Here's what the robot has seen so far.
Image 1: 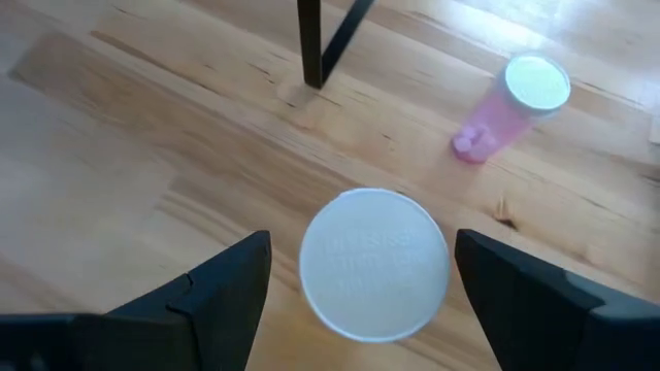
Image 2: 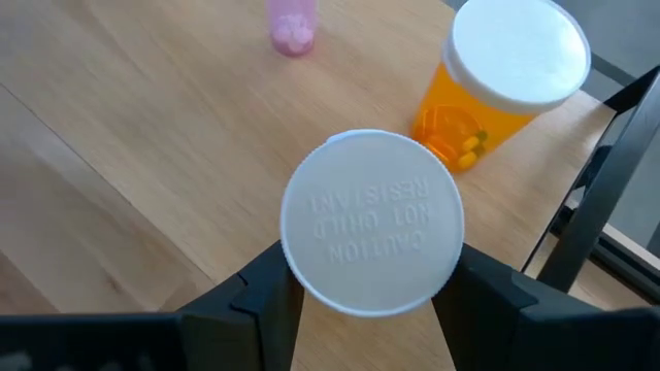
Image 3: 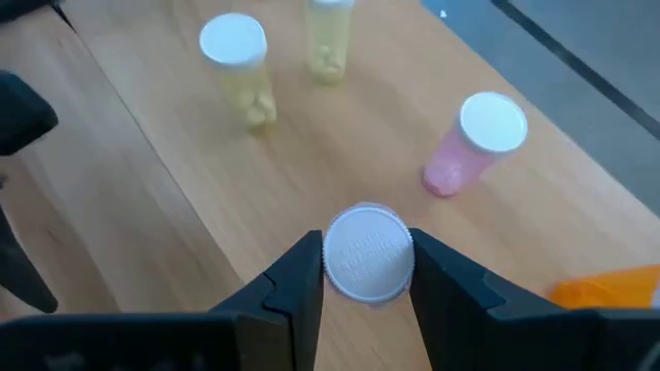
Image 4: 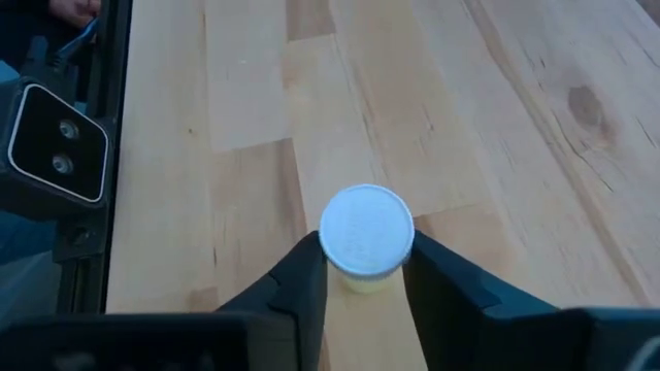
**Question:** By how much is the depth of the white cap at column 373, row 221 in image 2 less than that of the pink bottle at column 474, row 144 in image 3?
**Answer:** 0.043 meters

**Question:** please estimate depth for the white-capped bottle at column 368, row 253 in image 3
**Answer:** 0.091 meters

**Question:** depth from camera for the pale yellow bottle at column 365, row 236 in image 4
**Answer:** 0.089 meters

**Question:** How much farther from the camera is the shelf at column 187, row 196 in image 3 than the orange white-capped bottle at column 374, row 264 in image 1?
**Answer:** 0.080 meters

